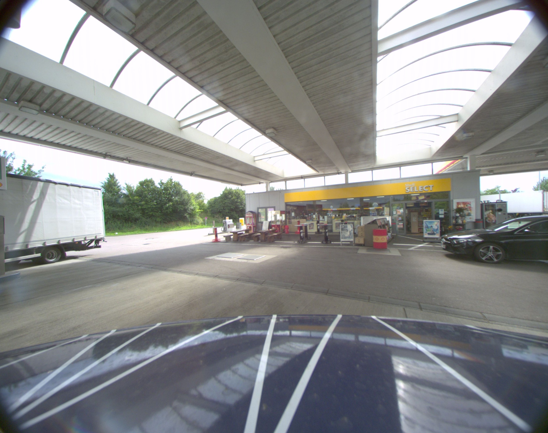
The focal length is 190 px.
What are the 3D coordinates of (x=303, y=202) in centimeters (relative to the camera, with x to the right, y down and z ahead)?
(247, -137, 1661)

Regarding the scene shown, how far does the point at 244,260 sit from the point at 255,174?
8607mm

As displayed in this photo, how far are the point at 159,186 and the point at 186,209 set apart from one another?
5.47 meters

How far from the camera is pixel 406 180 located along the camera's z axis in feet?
43.0

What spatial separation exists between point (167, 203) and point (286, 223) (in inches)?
884

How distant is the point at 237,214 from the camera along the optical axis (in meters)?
42.4

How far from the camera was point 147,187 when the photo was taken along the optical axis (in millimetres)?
29699

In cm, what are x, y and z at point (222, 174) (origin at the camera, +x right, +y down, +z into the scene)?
(-392, -328, 1435)

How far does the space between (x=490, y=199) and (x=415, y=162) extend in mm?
29804

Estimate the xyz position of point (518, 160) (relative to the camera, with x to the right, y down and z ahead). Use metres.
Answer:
(16.66, -3.96, 13.16)

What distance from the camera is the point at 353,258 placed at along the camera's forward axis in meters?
7.69

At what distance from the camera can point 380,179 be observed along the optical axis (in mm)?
13832

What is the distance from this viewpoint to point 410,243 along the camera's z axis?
10650mm

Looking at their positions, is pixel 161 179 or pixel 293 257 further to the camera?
pixel 161 179

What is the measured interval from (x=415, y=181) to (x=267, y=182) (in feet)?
37.0

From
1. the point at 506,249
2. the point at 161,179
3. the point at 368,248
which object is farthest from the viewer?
the point at 161,179

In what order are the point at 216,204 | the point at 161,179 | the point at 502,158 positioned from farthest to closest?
the point at 216,204 → the point at 161,179 → the point at 502,158

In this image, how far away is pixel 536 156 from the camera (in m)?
11.9

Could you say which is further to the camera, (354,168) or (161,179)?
(161,179)

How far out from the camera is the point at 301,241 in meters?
12.0

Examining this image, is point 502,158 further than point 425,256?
Yes

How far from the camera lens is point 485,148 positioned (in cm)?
1001

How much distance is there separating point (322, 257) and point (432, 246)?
6.18 m
